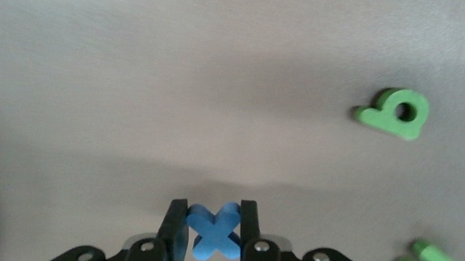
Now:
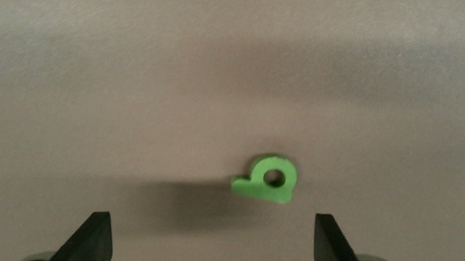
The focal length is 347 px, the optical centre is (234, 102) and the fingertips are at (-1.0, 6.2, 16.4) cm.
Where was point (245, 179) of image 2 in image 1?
[374, 110]
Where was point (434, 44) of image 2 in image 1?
out of view
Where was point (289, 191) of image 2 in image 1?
[418, 127]
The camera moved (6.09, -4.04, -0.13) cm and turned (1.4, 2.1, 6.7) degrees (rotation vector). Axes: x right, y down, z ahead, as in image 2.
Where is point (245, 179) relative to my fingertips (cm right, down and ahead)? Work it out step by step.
Match in image 1: (374, 110)
Lens distortion: small
Without the rotation = (374, 110) rotated by (-1.4, -2.1, -6.7) degrees = (360, 103)
Parallax in x = 360 - 245 = 115 px
Pixels from centre = 360 - 234 = 126 px
Depth = (focal length · move right - pixels from centre · move ahead) / parallax = (347 · 6.09 - 126 · (-0.13)) / 115 = (2113.23 - (-16.38)) / 115 = 2129.61 / 115 = 18.5 cm
Right of the camera = (x - centre x) · depth / focal length = (245 - 234) · 18.5 / 347 = 0.6 cm
Down from the camera = (y - centre y) · depth / focal length = (179 - 102) · 18.5 / 347 = 4.1 cm
From the fingertips = (right, down, depth) - fingertips = (0.6, 4.1, 18.5) - (-1.0, 6.2, 16.4) = (1.6, -2.1, 2.1) cm
Is that point where the fingertips would close? no
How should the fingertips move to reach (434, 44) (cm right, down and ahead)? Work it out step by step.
Match in image 1: out of view, so can't triangulate
Depth ≈ 18.0 cm
Right of the camera = (x - centre x) · depth / focal length = (434 - 234) · 18.0 / 347 = 10.4 cm
Down from the camera = (y - centre y) · depth / focal length = (44 - 102) · 18.0 / 347 = -3.0 cm
From the fingertips = (right, down, depth) - fingertips = (10.4, -3.0, 18.0) - (-1.0, 6.2, 16.4) = (11.4, -9.2, 1.6) cm
Is that point where the fingertips would close? no
